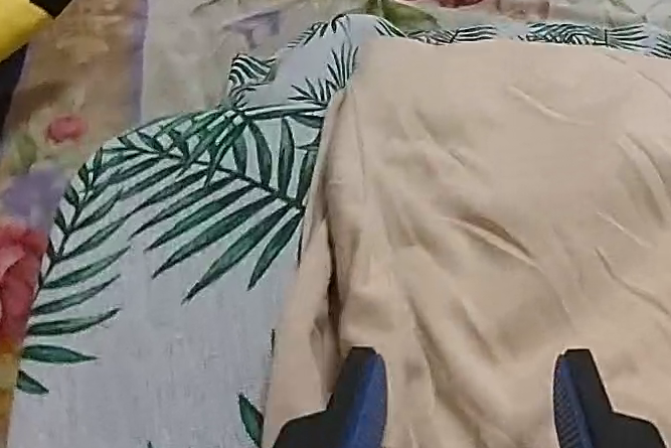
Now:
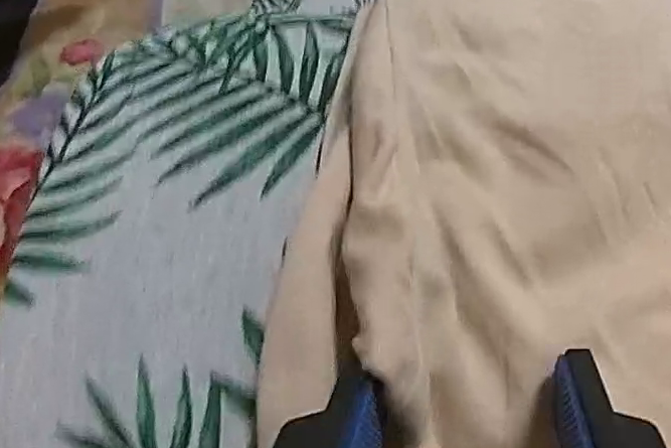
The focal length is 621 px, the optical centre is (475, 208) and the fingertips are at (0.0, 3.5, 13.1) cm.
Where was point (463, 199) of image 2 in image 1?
[433, 284]
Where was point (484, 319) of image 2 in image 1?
[456, 396]
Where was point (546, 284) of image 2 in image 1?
[511, 359]
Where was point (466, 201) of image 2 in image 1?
[436, 286]
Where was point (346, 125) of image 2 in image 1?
[324, 217]
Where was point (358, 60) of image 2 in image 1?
[331, 155]
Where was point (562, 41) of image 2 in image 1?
[523, 125]
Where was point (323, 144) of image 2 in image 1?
[303, 236]
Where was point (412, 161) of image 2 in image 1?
[386, 248]
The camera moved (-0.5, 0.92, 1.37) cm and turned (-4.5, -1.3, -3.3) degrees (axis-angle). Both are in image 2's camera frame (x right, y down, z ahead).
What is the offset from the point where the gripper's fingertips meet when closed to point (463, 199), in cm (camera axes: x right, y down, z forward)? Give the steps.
Match in image 1: (433, 284)
Lens distortion: small
With the camera's turn undone = (433, 284) rotated by (4.5, 1.3, 3.3) degrees = (444, 233)
Parallax in y = 233 − 199 = 34 px
Pixels from centre = 233 − 208 = 25 px
Depth = (focal length × move down − pixels from centre × move ahead) ÷ parallax = (621 × 0.92 − 25 × 1.37) ÷ 34 = (571.32 − 34.25) ÷ 34 = 537.07 ÷ 34 = 15.8 cm
Right of the camera = (x − centre x) × depth ÷ focal length = (463 − 475) × 15.8 ÷ 621 = -0.3 cm
Down from the camera = (y − centre y) × depth ÷ focal length = (199 − 208) × 15.8 ÷ 621 = -0.2 cm
Offset = (right, down, depth) − fingertips = (-0.3, -0.2, 15.8) − (0.0, 3.5, 13.1) = (-0.3, -3.7, 2.7) cm
Between the fingers? no
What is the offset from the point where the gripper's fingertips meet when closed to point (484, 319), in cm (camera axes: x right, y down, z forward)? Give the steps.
Match in image 1: (456, 396)
Lens distortion: too large to triangulate
Depth ≈ 13.6 cm
Right of the camera = (x − centre x) × depth ÷ focal length = (484 − 475) × 13.6 ÷ 621 = 0.2 cm
Down from the camera = (y − centre y) × depth ÷ focal length = (319 − 208) × 13.6 ÷ 621 = 2.4 cm
Offset = (right, down, depth) − fingertips = (0.2, 2.4, 13.6) − (0.0, 3.5, 13.1) = (0.2, -1.1, 0.5) cm
Between the fingers? maybe
